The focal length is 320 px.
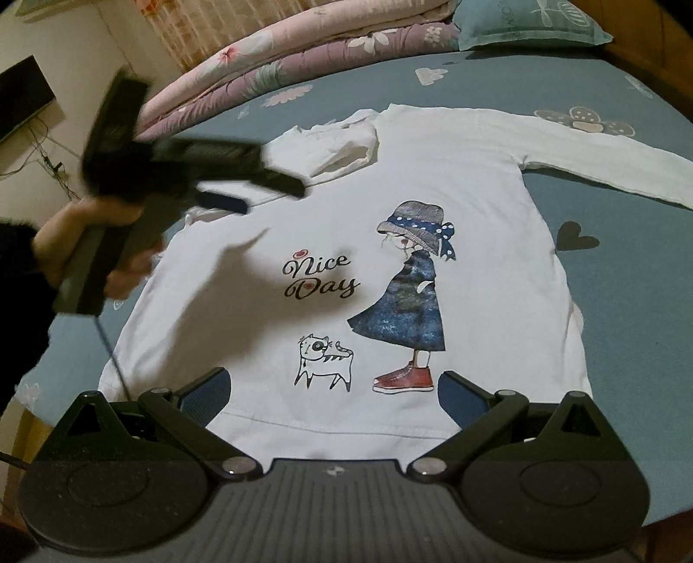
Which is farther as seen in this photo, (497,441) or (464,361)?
(464,361)

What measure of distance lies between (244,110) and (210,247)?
66.5 centimetres

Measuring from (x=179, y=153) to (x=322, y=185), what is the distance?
8.73 inches

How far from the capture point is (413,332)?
0.219 metres

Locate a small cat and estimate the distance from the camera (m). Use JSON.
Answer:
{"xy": [323, 359], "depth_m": 0.231}

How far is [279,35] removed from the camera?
71.7cm

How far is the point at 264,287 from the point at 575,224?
291 mm

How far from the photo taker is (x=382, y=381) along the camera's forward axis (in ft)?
0.672

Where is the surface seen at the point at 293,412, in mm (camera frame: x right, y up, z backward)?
(-28, -80, -212)

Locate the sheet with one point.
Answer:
[627,303]

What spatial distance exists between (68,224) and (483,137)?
428 mm

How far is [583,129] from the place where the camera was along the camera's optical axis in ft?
0.966

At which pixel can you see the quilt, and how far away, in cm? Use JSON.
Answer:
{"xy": [267, 56], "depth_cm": 78.0}

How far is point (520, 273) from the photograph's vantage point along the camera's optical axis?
0.213 metres

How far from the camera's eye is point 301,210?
353 millimetres

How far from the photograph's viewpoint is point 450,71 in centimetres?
52.8

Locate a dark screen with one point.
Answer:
(21, 100)

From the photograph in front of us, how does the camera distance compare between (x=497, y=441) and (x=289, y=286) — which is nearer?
(x=497, y=441)

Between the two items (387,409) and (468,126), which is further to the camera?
(468,126)

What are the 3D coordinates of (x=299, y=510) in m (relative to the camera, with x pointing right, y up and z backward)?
(-0.006, -0.036, -0.045)

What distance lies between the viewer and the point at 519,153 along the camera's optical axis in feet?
0.933
